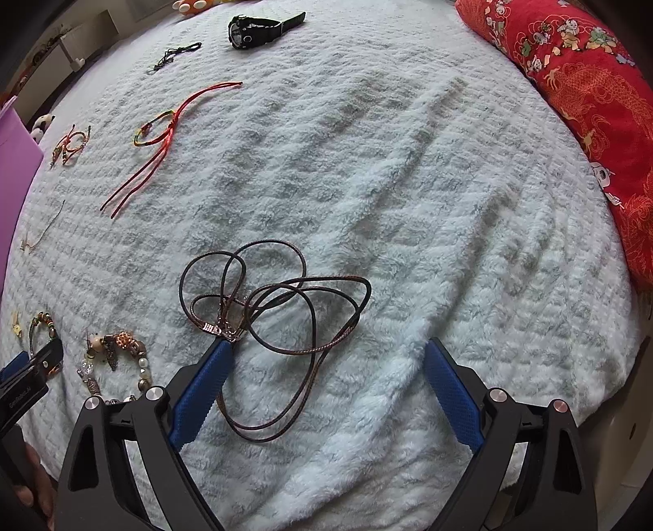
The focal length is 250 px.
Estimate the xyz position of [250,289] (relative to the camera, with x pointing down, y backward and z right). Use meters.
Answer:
(0.005, -0.118, -0.037)

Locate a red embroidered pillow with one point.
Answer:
[592, 102]

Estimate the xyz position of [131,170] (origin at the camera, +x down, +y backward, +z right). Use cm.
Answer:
(-8.8, -14.4, -16.0)

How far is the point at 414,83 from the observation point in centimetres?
16.0

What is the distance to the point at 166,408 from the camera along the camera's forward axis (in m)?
0.062

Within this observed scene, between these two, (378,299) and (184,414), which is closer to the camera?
(184,414)

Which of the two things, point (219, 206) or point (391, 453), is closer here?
point (391, 453)

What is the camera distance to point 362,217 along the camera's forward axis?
12.4 cm

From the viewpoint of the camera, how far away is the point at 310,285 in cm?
11.5

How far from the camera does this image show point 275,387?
0.340ft

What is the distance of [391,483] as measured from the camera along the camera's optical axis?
0.302 feet

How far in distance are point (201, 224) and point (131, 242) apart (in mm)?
57

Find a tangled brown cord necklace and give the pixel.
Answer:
(278, 319)

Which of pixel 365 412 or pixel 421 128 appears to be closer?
pixel 365 412

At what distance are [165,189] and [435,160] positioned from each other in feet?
0.581

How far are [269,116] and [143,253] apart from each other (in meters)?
0.126

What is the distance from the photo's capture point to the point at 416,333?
0.107 metres

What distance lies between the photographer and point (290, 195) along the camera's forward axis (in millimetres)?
130

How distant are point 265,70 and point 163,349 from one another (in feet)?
0.811
